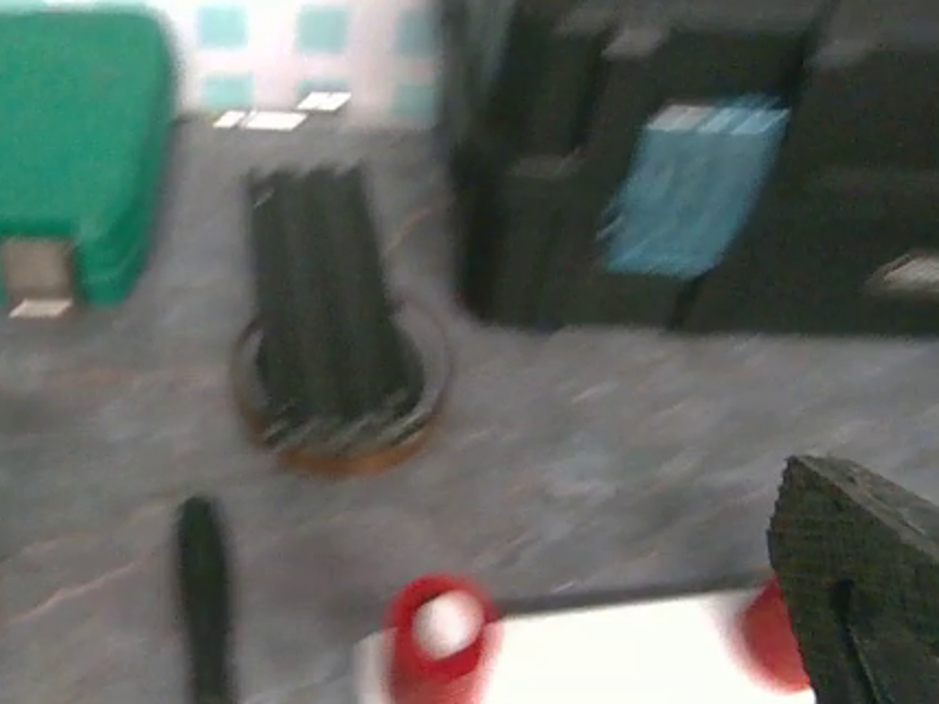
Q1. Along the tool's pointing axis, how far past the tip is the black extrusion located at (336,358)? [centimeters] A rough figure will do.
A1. 22 cm

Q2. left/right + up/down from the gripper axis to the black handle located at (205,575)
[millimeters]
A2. 70 mm left; 150 mm down

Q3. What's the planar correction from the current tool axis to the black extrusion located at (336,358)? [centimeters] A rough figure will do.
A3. 3 cm left; 11 cm down

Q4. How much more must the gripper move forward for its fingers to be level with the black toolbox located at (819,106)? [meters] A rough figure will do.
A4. 0.22 m

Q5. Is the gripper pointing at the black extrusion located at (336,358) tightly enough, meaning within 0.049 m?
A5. no

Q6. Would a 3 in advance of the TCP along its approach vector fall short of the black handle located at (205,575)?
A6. yes

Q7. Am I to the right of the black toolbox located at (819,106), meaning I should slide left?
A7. no

